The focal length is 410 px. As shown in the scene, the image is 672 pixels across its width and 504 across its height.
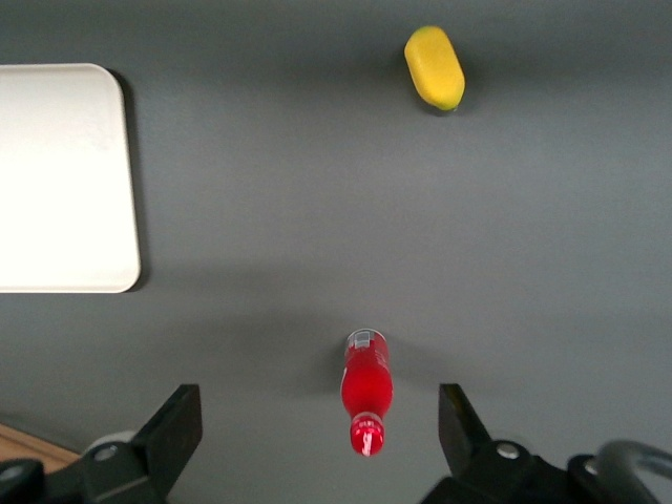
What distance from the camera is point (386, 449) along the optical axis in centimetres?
53.7

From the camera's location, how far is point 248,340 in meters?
0.515

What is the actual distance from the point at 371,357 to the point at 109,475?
1.168 feet

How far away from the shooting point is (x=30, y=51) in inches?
18.07

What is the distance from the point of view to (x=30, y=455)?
536 mm

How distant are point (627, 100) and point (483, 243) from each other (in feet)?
0.717

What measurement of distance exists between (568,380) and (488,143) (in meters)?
0.314

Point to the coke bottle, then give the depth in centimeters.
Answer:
(368, 391), 37.4 centimeters

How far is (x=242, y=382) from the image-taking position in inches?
20.73

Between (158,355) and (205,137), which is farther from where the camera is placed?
(158,355)

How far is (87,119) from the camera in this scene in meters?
0.468

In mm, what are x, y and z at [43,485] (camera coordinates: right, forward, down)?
(-69, 93, 54)

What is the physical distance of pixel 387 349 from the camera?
51.0 centimetres

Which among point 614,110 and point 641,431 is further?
point 641,431

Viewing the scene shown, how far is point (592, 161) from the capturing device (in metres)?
0.456

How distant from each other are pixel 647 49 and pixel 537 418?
44.8 centimetres

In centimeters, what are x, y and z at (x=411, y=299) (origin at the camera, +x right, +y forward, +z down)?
(8.5, 49.6, 5.8)
